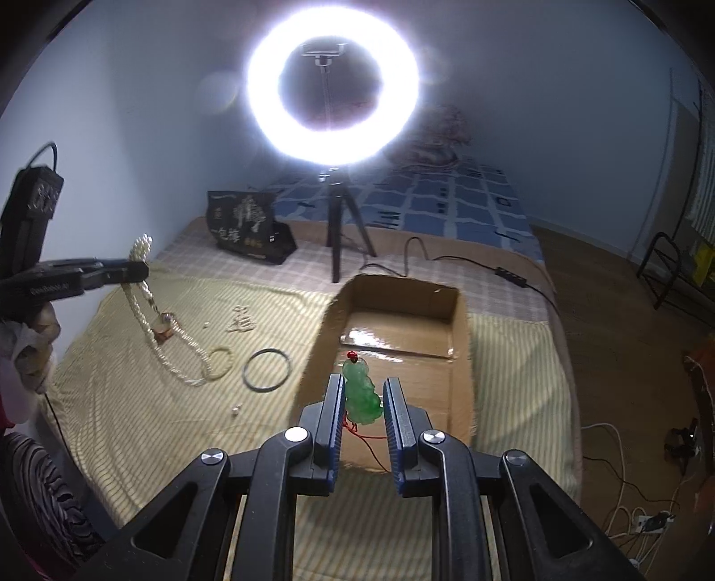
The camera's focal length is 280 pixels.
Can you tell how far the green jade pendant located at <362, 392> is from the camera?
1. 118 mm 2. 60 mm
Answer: 1
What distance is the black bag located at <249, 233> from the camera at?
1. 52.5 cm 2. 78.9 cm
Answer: 1
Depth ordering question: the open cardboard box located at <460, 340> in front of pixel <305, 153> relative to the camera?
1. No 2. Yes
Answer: 2
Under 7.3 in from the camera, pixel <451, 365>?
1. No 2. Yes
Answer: 1
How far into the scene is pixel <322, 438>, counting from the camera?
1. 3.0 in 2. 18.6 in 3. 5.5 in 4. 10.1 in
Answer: 1
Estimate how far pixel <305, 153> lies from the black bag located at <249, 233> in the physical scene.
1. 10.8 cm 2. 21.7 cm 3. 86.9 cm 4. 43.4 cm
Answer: 2
